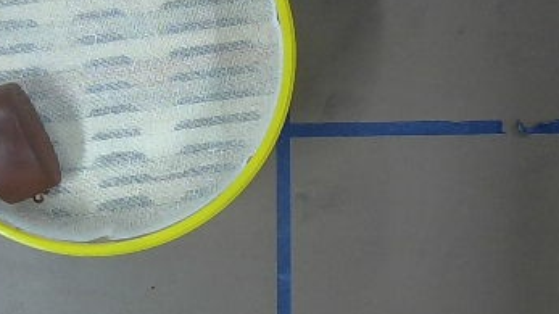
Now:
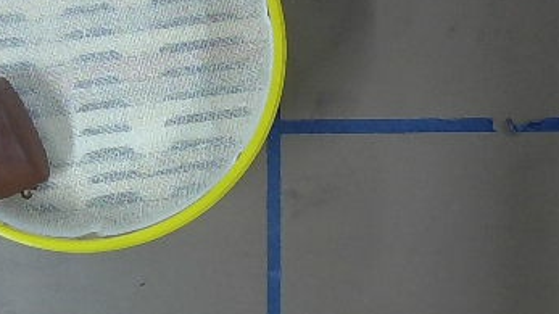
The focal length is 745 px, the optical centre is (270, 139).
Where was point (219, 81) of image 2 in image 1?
[229, 85]
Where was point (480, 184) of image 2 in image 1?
[490, 186]
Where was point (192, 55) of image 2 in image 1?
[202, 60]
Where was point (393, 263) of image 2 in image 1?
[403, 265]
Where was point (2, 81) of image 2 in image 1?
[14, 86]
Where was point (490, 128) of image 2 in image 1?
[499, 130]
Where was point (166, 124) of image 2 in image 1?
[176, 129]
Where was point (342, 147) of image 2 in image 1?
[351, 150]
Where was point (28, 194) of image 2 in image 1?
[39, 198]
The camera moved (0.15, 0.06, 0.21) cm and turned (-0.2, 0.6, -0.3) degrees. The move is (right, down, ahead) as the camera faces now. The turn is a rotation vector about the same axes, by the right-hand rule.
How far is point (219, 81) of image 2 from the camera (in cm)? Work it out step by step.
Same point in image 1: (229, 85)
Lens distortion: small
With the camera's turn undone = (229, 85) rotated by (0.2, -0.6, 0.3) degrees = (221, 82)
Disparity in x = 221 - 219 = 2 px, too small to triangulate
Depth by eye ≈ 42.5 cm
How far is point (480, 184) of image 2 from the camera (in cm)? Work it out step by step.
Same point in image 1: (490, 186)
Lens distortion: small
With the camera's turn undone = (490, 186) rotated by (0.2, -0.6, 0.3) degrees = (481, 184)
Disparity in x = 481 - 480 = 1 px, too small to triangulate
Depth by eye ≈ 52.4 cm
